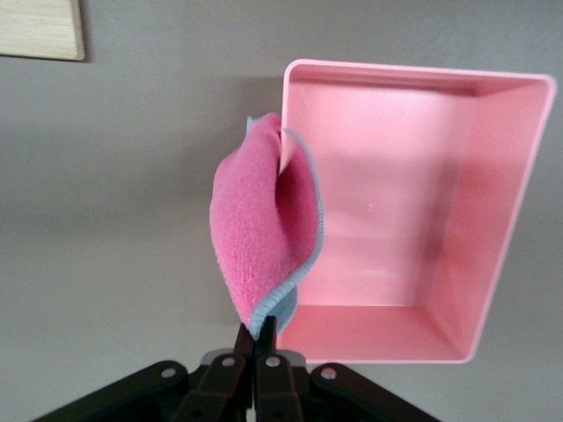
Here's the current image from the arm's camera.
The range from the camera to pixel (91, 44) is 35.5 cm.
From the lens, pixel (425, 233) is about 45.1 cm away.
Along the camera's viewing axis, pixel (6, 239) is 42.2 cm out.
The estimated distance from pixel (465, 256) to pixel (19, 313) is 58.7 cm.
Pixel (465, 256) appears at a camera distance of 41.0 cm.
